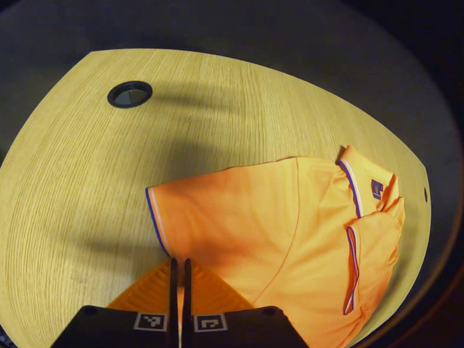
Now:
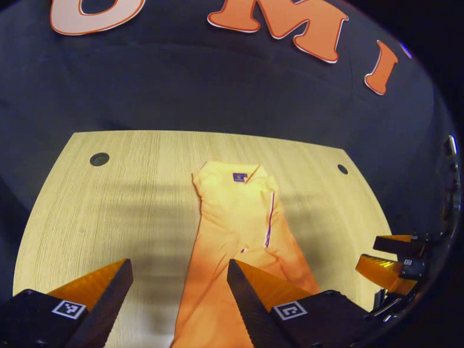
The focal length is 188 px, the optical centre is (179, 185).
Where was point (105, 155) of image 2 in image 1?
[143, 87]
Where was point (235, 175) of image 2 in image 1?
[373, 185]
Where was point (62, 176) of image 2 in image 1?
[50, 128]
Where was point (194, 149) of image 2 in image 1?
[316, 112]
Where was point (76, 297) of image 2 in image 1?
on the gripper
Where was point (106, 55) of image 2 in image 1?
out of view
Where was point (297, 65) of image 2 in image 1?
out of view
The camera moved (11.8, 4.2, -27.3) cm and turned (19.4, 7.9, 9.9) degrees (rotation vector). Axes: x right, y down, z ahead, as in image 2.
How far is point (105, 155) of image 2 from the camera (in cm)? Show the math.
In image 1: (143, 87)
Lens distortion: too large to triangulate
Depth ≈ 52.8 cm
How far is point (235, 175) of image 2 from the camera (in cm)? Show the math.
In image 1: (373, 185)
Lens distortion: too large to triangulate
Depth ≈ 47.9 cm
